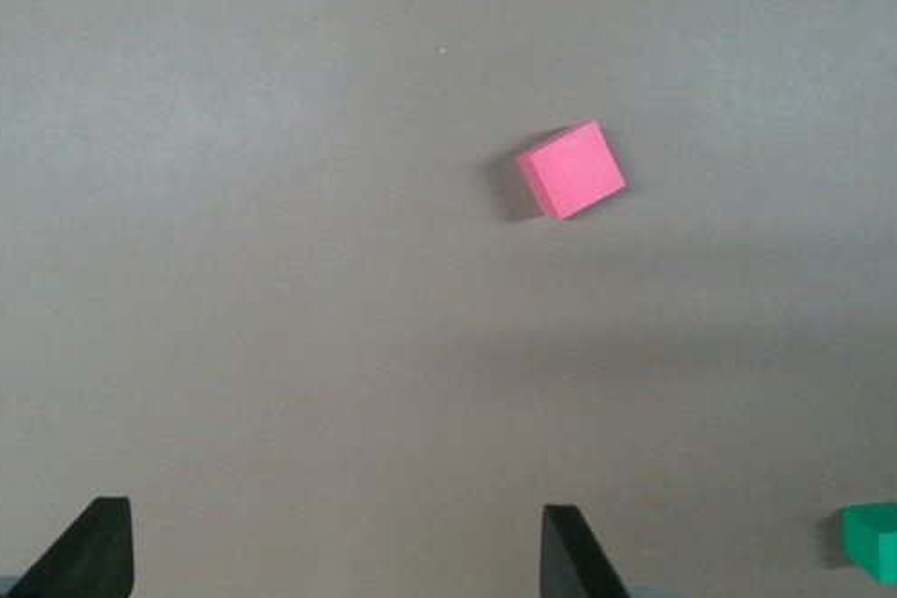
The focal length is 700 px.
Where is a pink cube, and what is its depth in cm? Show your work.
Position in the image: (568, 169)
Edges: (533, 189), (611, 151)
Span in pixels = √((611 − 533)² + (189 − 151)²) = 87 px
True span ≈ 6.8 cm
Distance from the camera = focal length × true span / span in pixels = 700 × 6.8 / 87 = 54.7 cm
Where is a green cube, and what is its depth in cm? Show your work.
Position in the image: (888, 541)
Edges: (889, 503), (889, 582)
Span in pixels = 582 − 503 = 79 px
True span ≈ 7.2 cm
Distance from the camera = focal length × true span / span in pixels = 700 × 7.2 / 79 = 63.8 cm
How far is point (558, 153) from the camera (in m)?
0.559
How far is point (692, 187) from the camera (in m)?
0.616
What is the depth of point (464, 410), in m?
0.651
